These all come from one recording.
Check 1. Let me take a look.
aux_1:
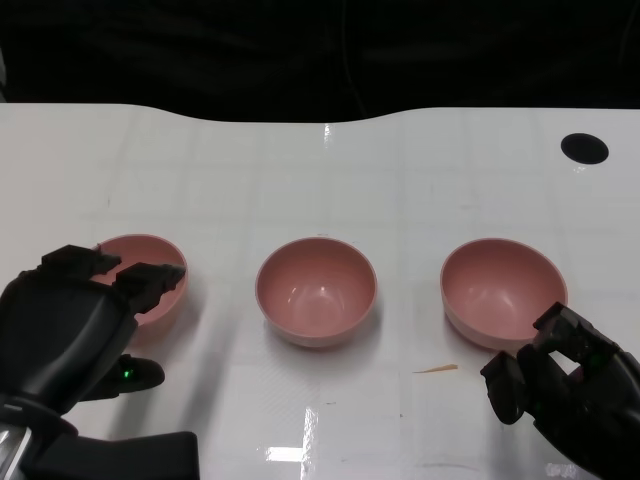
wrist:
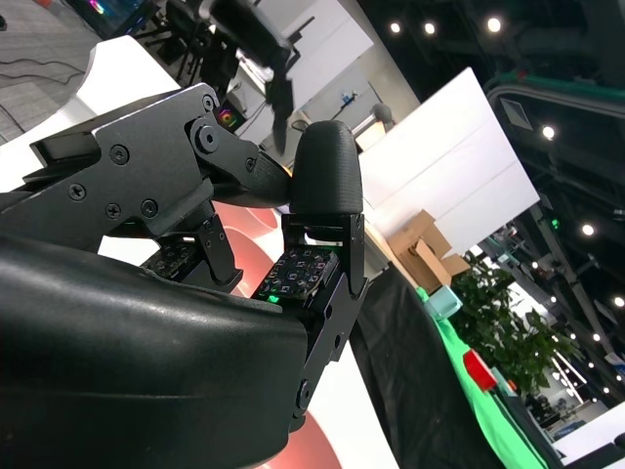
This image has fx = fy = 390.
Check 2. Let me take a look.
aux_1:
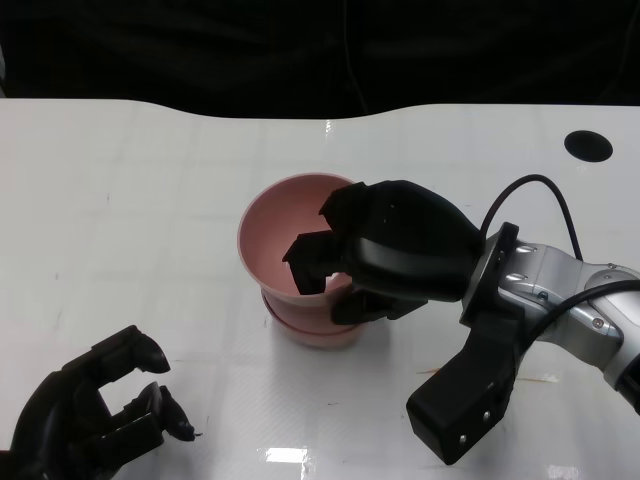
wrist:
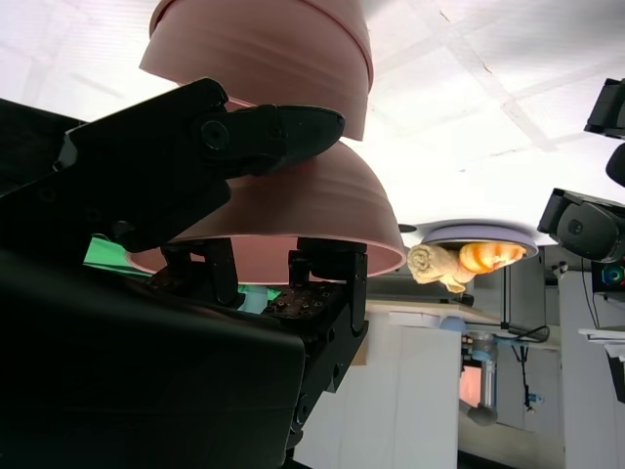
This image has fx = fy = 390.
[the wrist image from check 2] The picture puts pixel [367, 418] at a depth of 218 cm.
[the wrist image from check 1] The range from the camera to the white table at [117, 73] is 59 cm.
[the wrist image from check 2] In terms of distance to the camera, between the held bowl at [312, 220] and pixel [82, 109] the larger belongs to pixel [82, 109].
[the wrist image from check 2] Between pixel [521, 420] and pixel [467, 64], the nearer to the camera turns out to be pixel [467, 64].
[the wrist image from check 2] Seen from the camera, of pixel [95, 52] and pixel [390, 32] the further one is pixel [95, 52].
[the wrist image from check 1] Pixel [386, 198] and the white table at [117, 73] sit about 195 cm from each other.
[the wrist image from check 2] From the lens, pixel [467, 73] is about 28 cm away.
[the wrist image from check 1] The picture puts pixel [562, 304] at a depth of 505 cm.
